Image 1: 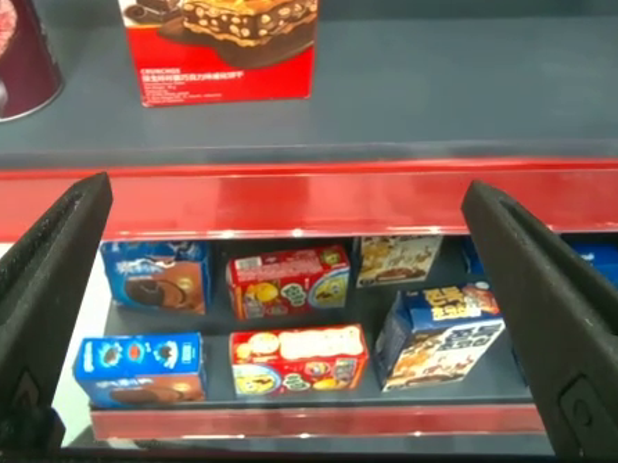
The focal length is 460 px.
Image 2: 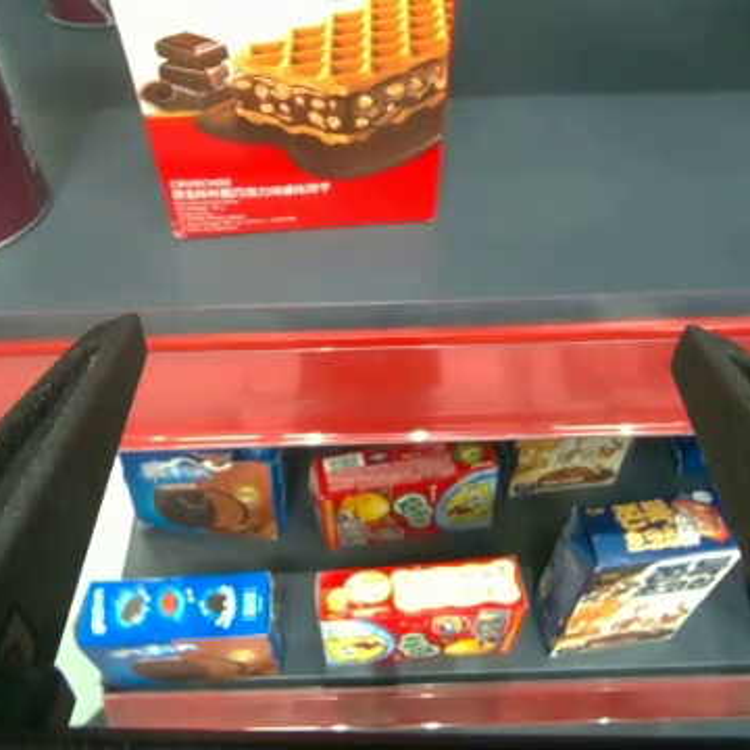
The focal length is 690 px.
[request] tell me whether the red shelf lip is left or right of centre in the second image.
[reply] right
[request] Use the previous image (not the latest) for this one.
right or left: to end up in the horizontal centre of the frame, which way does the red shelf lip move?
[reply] right
